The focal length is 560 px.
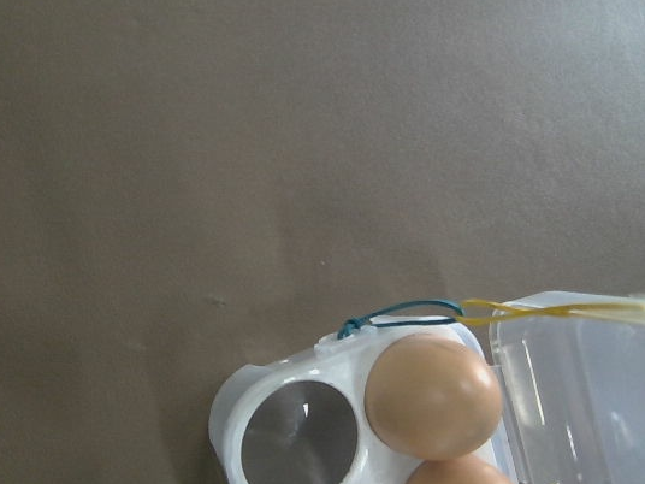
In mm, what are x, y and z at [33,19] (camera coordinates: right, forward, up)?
(-95, 187, 73)

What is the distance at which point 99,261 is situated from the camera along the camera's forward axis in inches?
7.49

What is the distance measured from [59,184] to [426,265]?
0.477ft

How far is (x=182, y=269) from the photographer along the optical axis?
0.659 feet

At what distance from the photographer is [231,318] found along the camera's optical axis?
0.21m

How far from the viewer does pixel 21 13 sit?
0.19 metres

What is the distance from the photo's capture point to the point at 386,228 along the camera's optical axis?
23.5cm

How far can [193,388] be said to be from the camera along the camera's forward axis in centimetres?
20.0

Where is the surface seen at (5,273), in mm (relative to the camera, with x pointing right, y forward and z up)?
(-101, 179, -10)

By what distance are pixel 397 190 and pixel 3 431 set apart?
0.550 ft

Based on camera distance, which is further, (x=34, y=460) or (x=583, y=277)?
(x=583, y=277)

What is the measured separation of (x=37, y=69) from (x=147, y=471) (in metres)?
0.14

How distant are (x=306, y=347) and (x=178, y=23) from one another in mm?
129

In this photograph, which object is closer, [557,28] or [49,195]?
[49,195]

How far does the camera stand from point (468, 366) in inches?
7.13

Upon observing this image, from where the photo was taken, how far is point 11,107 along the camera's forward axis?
0.600 ft

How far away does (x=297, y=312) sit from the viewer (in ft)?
0.71

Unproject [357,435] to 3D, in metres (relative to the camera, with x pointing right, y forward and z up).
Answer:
(0.012, 0.193, -0.068)

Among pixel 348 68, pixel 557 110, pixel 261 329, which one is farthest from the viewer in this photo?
pixel 557 110

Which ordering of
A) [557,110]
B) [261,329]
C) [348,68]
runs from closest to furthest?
[261,329] < [348,68] < [557,110]

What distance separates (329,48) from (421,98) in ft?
0.15

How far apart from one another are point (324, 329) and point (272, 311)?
0.02 meters

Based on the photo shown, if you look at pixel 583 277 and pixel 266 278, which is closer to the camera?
pixel 266 278
